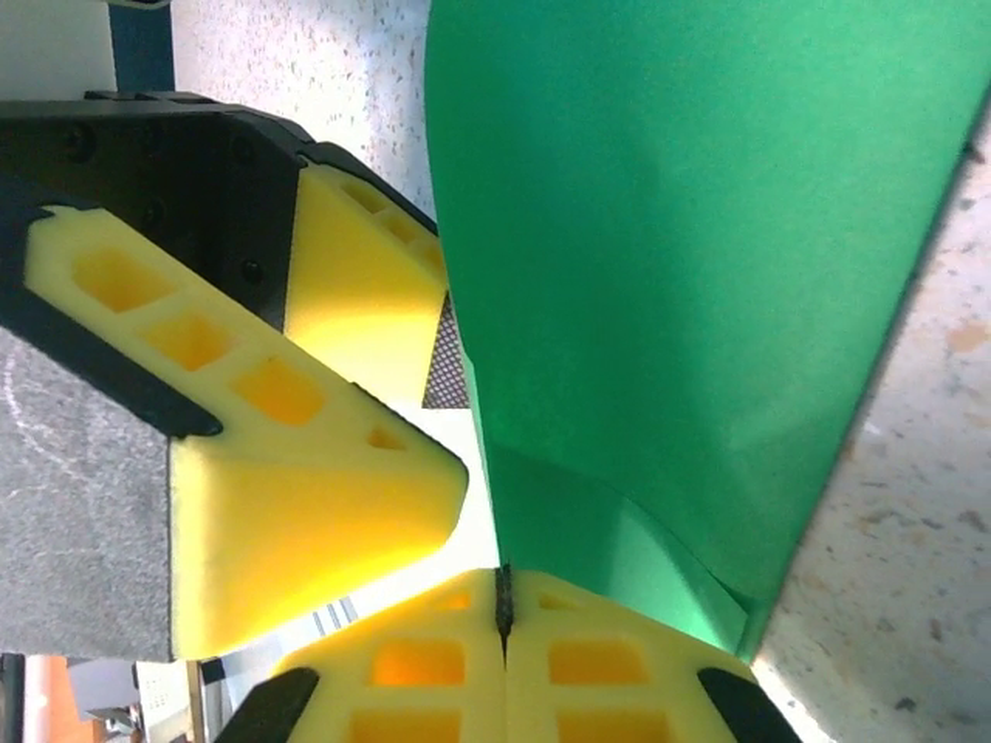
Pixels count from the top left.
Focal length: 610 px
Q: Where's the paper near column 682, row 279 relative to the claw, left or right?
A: right
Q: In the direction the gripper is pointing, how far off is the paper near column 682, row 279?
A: About 0.8in, forward only.
